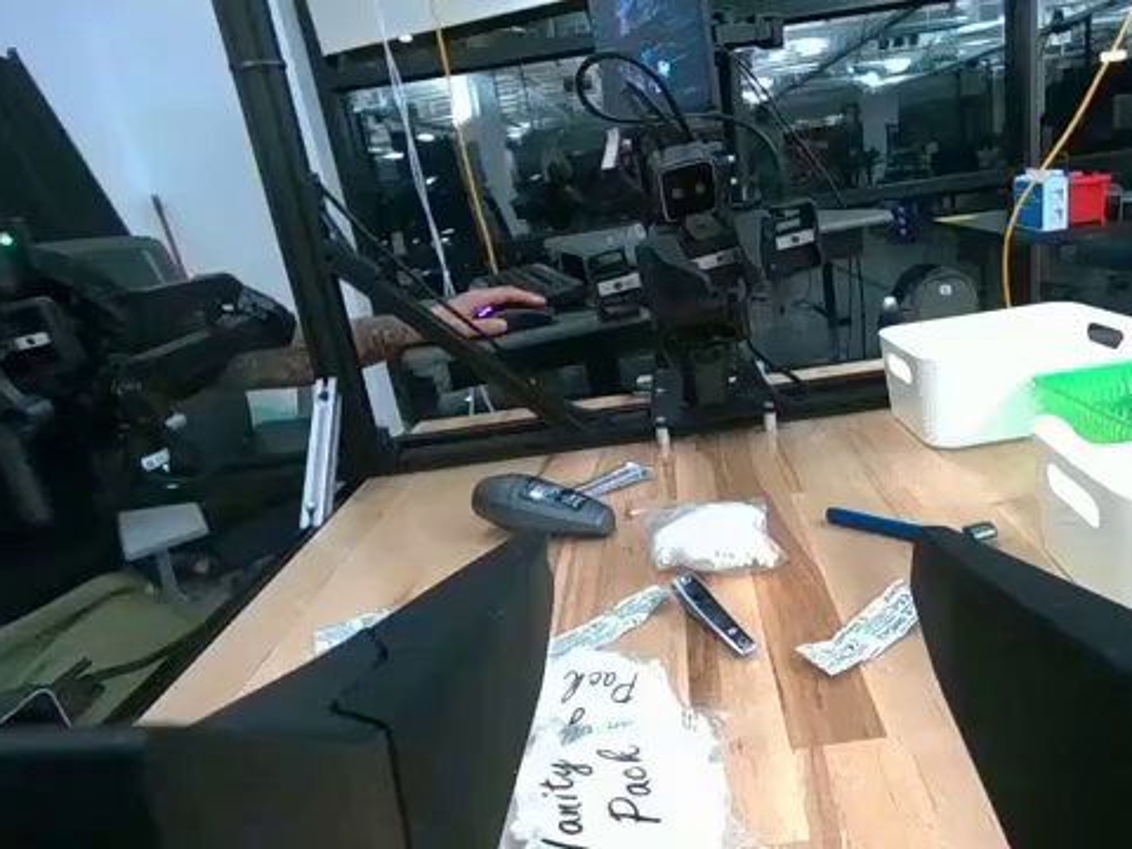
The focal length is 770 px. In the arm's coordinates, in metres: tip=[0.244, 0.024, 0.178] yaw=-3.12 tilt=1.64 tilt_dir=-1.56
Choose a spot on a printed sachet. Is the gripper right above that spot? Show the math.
Printed sachet: at (600, 755)
Where the gripper would land: below the picture
Gap right in the picture ≈ -0.064 m
Gap up in the picture ≈ 0.150 m
Picture right, in the arm's axes = (cos(yaw), sin(yaw)) = (cos(-3.12), sin(-3.12)) = (-1.000, -0.022)
Picture up, in the arm's axes = (-sin(yaw), cos(yaw)) = (0.022, -1.000)
Move = gap right × picture right + gap up × picture up = -0.064 × (-1.000, -0.022) + 0.150 × (0.022, -1.000) = (0.067, -0.149) m
Goal = tip + move = (0.244, 0.024) + (0.067, -0.149) = (0.311, -0.125) m
Length of the move = √(0.067² + (-0.149)²) = 0.163 m
Lined up (within 0.02 m)? 0.163 ≥ 0.02, so no
